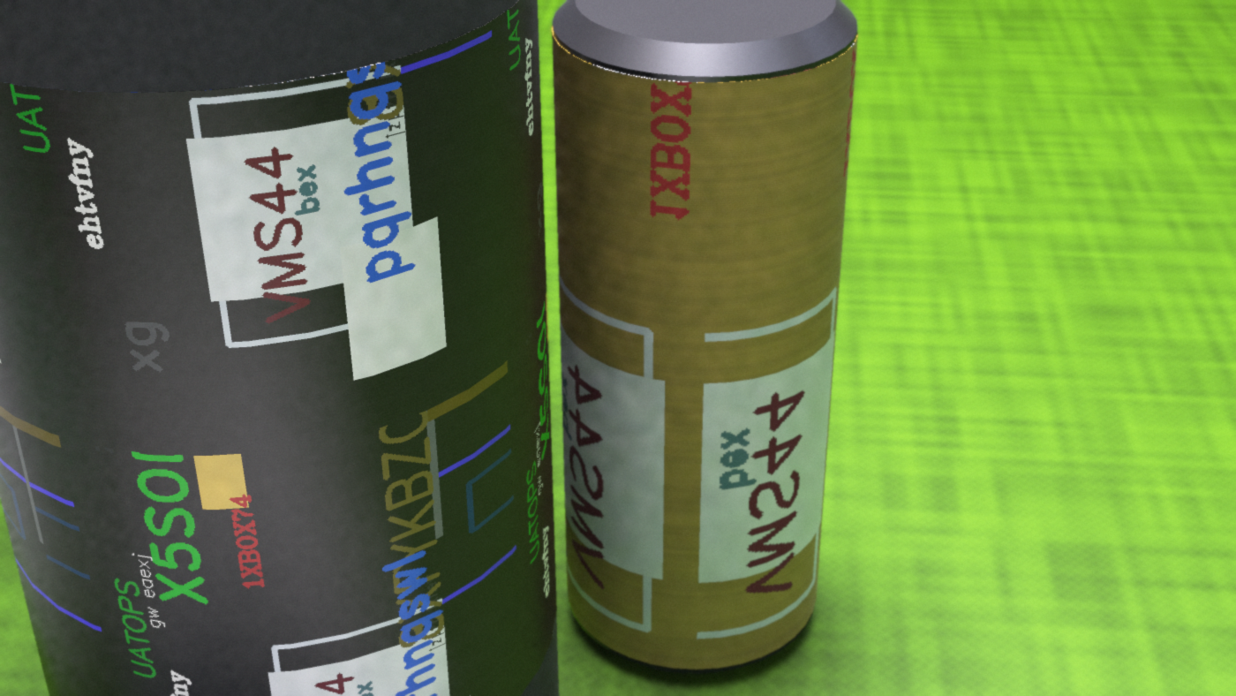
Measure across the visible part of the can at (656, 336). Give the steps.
Real size ≈ 5.1 cm
Edges: (560, 336), (835, 336)
Size in the image = 835 − 560 = 275 px
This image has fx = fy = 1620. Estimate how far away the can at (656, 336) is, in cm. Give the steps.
Depth = focal length × real size / size in the image = 1620 × 5.1 / 275 = 30.0 cm
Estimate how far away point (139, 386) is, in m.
0.21
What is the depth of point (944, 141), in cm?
55.8
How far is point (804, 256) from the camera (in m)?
0.28
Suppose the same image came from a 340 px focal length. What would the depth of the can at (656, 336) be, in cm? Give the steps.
Depth = focal length × real size / size in the image = 340 × 5.1 / 275 = 6.3 cm
